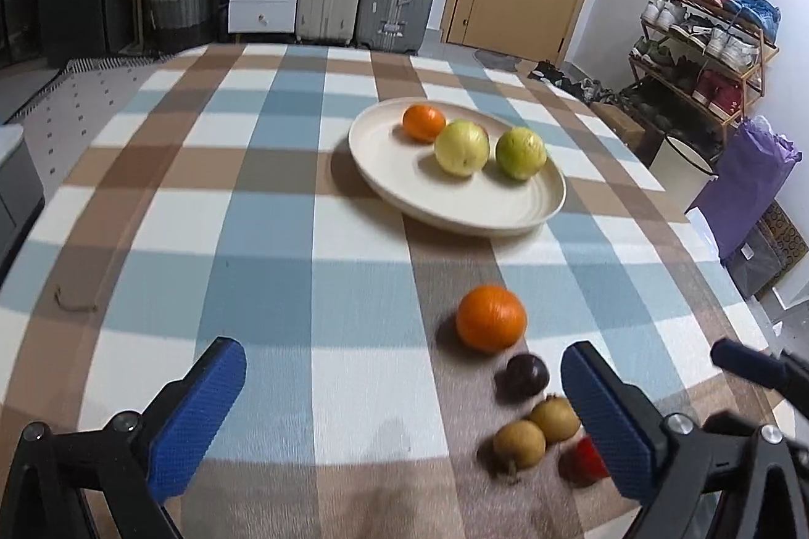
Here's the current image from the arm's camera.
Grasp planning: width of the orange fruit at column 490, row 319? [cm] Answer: Somewhere near 4.0 cm.
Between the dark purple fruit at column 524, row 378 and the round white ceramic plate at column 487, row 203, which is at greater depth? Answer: The round white ceramic plate is the farther one.
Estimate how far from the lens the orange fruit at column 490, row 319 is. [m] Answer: The depth is 0.196 m.
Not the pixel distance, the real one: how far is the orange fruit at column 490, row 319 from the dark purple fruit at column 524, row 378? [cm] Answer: It's about 3.8 cm.
